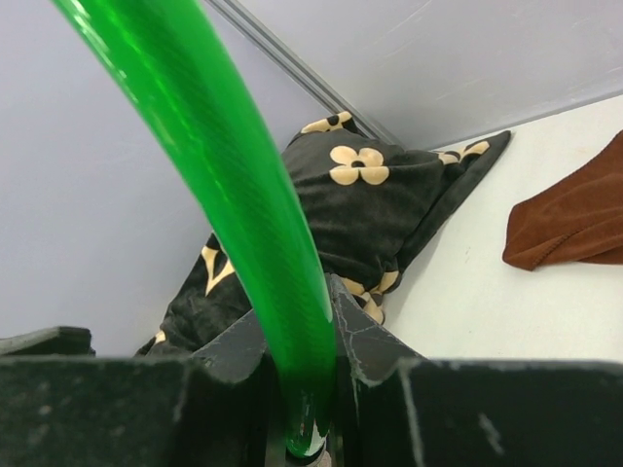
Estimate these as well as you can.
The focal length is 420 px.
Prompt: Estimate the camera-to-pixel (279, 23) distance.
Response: Around 80.0 cm.

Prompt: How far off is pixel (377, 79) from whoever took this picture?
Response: Around 79.7 cm.

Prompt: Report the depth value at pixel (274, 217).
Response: Around 6.3 cm.

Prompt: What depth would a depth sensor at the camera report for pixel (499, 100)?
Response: Around 68.8 cm.

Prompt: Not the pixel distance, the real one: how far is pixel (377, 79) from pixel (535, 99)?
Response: Around 28.2 cm.

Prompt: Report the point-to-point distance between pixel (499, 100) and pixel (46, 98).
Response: Around 74.2 cm.

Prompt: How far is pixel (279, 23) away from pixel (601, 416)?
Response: Around 87.7 cm.

